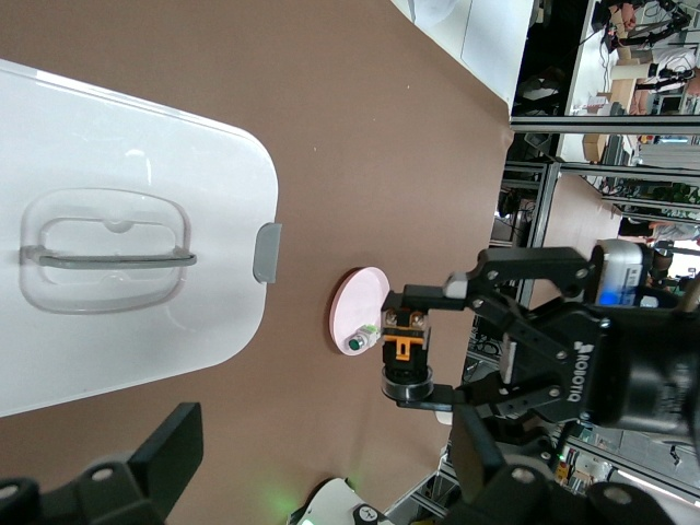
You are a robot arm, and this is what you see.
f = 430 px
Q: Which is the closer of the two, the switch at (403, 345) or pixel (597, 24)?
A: switch at (403, 345)
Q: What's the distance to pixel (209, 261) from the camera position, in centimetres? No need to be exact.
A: 40
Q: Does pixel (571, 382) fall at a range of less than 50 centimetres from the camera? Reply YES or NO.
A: YES.
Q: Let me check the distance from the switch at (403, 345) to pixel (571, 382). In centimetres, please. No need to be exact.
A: 10
